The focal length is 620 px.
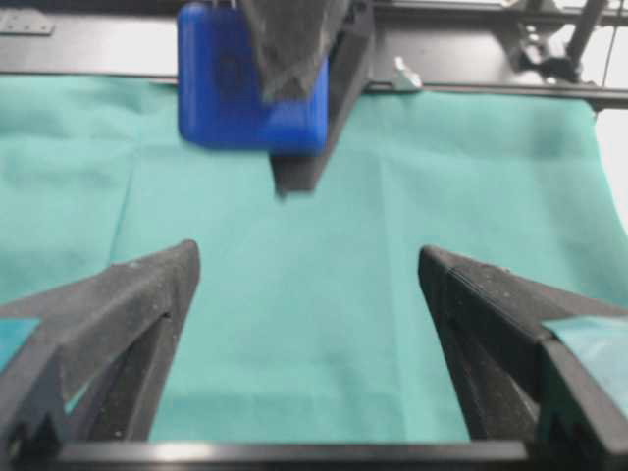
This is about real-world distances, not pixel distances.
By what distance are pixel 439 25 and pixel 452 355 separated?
2.353ft

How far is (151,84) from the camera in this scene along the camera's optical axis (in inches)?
26.16

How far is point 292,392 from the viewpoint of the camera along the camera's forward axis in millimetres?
464

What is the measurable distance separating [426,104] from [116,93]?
32.9 cm

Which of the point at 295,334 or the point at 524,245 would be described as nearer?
the point at 295,334

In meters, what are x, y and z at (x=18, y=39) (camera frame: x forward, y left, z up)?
(0.729, 0.335, 0.226)

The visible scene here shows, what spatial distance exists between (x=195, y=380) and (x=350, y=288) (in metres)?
0.15

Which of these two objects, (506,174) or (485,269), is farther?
(506,174)

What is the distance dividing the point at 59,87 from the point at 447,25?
47.2cm

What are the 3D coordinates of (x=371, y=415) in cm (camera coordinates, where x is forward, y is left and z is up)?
(45.4, -5.0, -13.4)

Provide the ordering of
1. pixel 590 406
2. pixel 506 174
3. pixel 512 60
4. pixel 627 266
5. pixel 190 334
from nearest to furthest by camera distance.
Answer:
pixel 590 406 → pixel 190 334 → pixel 627 266 → pixel 506 174 → pixel 512 60

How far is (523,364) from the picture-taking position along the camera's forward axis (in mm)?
105

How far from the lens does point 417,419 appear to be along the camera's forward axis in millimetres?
453

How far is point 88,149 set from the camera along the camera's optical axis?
611 mm

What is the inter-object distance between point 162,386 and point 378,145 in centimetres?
52.0

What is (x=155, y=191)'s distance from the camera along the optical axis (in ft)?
1.91

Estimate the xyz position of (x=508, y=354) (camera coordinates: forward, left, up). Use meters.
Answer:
(0.111, -0.037, -0.022)

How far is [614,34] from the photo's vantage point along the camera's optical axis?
0.74 m

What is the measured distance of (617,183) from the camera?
24.38 inches

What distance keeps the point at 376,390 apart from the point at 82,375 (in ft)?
1.29

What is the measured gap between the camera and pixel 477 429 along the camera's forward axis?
0.422 ft

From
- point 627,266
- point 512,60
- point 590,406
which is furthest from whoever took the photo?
point 512,60

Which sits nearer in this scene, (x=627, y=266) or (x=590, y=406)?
(x=590, y=406)
